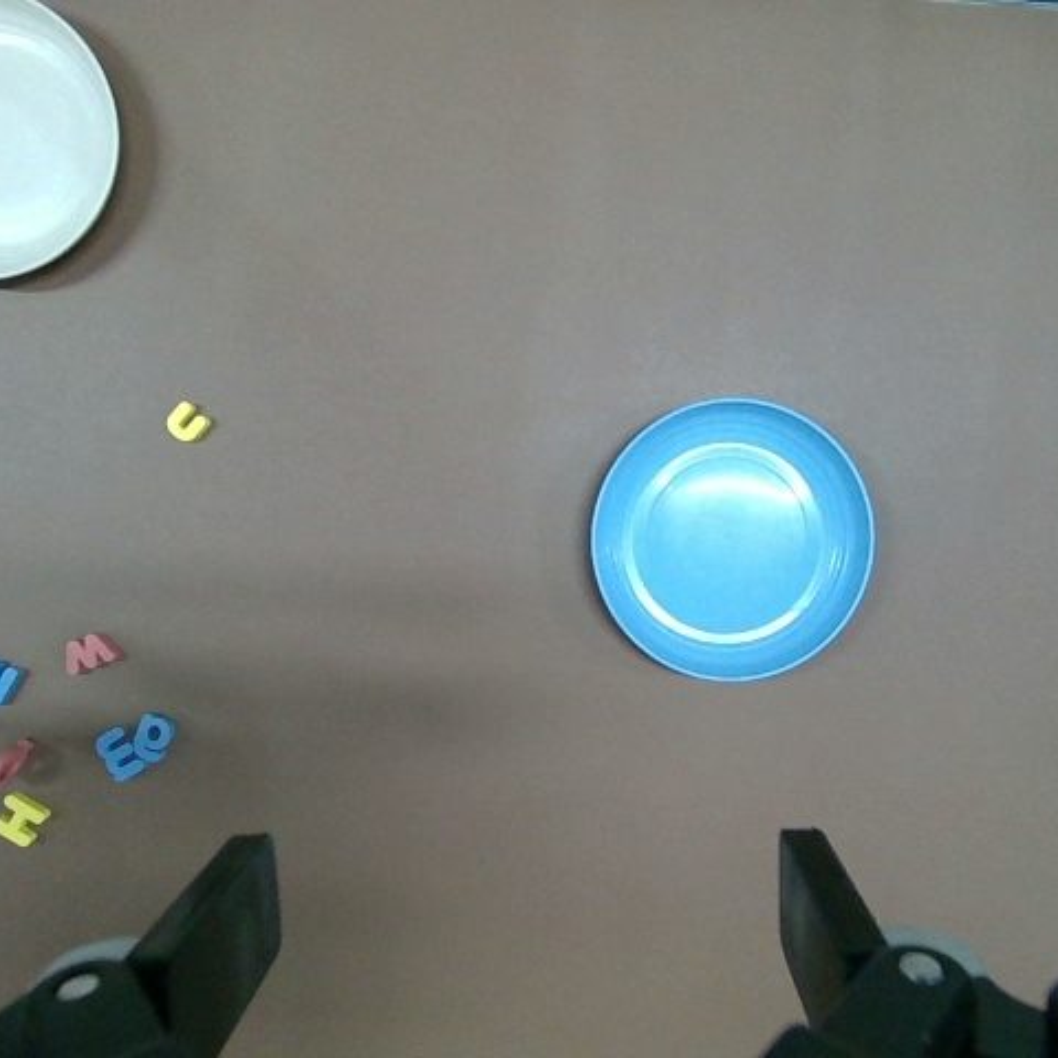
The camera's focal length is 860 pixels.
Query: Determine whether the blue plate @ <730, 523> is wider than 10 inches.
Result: no
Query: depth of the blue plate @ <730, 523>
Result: 61.1 centimeters
